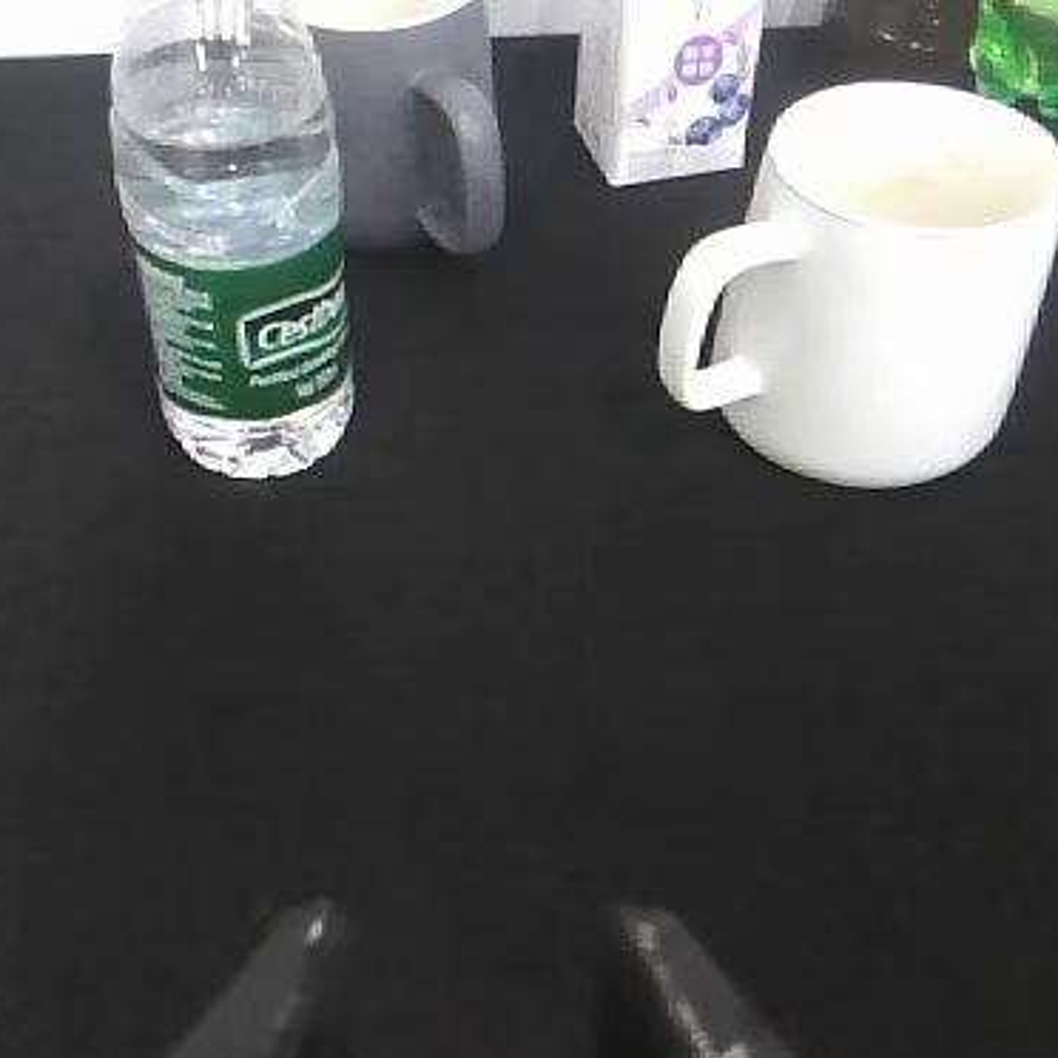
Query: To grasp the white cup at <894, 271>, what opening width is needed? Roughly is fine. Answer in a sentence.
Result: From the image, the width of the white cup at <894, 271> is estimated at 4 inches.
